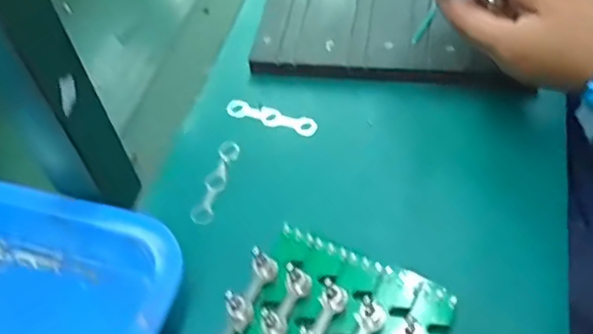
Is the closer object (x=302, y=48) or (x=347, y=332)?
(x=347, y=332)

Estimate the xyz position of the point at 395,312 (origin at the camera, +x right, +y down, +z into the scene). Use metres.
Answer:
(0.063, 0.092, 0.380)

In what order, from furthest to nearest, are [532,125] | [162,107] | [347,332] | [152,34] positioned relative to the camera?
1. [152,34]
2. [162,107]
3. [532,125]
4. [347,332]

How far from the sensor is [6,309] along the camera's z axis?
411mm

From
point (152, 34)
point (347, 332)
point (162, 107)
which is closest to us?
point (347, 332)

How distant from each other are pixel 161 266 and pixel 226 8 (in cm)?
32.2

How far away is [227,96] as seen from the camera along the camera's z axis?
1.722 feet

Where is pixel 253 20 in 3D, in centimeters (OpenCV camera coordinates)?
(-4.2, -14.2, 57.7)

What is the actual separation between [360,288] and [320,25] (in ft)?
0.89

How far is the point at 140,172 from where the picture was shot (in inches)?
18.94

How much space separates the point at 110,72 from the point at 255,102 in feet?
0.52

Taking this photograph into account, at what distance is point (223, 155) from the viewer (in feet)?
1.59

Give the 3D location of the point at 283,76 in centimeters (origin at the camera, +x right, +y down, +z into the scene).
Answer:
(-1.2, -8.0, 52.9)

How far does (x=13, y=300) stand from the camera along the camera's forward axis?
0.42m

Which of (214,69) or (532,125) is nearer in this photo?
(532,125)

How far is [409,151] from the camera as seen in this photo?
485 millimetres

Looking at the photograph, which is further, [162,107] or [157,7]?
[157,7]

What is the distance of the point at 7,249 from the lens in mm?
441

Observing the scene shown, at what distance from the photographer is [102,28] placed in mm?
612

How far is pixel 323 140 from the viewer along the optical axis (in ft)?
1.63

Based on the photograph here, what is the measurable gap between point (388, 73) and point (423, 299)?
0.21 m

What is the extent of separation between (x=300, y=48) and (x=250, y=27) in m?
0.06

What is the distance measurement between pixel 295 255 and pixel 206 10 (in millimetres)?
314
